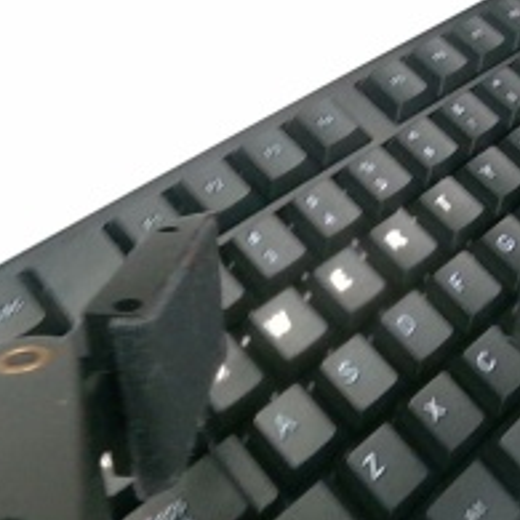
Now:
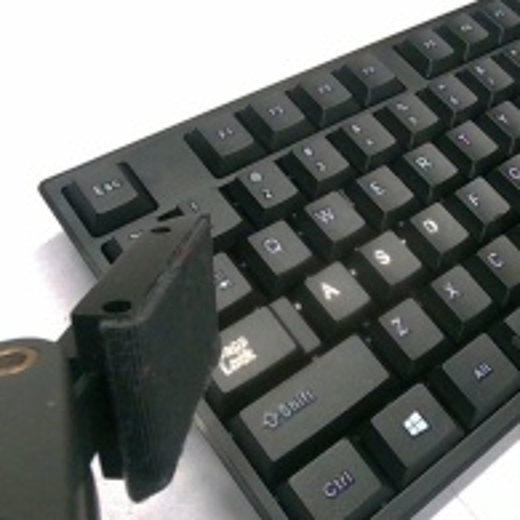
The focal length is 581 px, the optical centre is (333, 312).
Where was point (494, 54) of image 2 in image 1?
[473, 86]
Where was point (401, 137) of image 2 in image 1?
[367, 207]
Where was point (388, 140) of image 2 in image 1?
[351, 213]
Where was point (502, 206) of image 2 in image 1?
[491, 288]
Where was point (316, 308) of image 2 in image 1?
[270, 449]
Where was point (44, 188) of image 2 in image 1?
out of view
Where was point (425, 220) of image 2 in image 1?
[399, 316]
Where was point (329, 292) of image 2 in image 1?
[285, 427]
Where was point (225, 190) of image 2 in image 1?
hidden
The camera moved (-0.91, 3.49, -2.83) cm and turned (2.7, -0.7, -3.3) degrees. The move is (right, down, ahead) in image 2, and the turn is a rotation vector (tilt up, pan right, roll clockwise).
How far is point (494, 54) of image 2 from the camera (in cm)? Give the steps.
Match in image 1: (473, 86)
Lens distortion: small
Without the rotation = (473, 86) rotated by (-2.7, 0.7, 3.3) degrees = (490, 125)
Parallax in y = 125 − 54 = 71 px
Pixels from centre = 125 − 312 = -187 px
Depth = (focal length × move down − pixels from centre × move ahead) ÷ parallax = (581 × 3.49 − (-187) × (-2.83)) ÷ 71 = (2027.69 − 529.21) ÷ 71 = 1498.48 ÷ 71 = 21.1 cm
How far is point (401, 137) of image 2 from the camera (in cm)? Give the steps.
Match in image 1: (367, 207)
Lens distortion: small
Without the rotation = (367, 207) rotated by (-2.7, 0.7, 3.3) degrees = (379, 237)
Parallax in y = 237 − 137 = 100 px
Pixels from centre = 237 − 312 = -75 px
Depth = (focal length × move down − pixels from centre × move ahead) ÷ parallax = (581 × 3.49 − (-75) × (-2.83)) ÷ 100 = (2027.69 − 212.25) ÷ 100 = 1815.44 ÷ 100 = 18.2 cm
